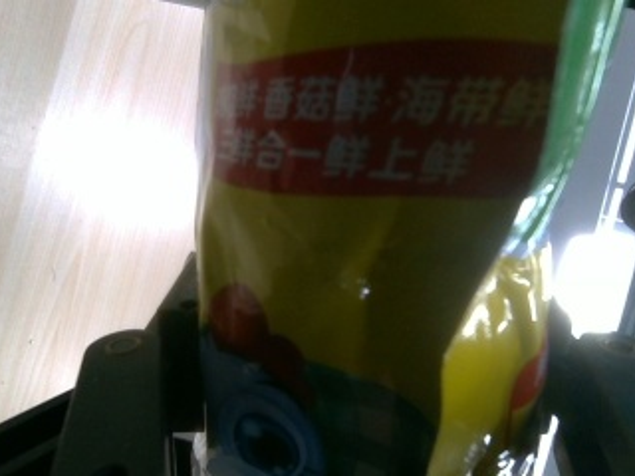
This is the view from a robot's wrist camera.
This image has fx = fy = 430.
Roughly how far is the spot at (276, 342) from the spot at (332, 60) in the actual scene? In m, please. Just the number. 0.038
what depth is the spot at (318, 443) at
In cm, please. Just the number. 6.2
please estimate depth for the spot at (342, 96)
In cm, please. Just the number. 5.2
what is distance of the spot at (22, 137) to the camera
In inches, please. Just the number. 7.6
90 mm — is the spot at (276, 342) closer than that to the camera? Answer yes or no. yes
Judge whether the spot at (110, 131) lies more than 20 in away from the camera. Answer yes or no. no
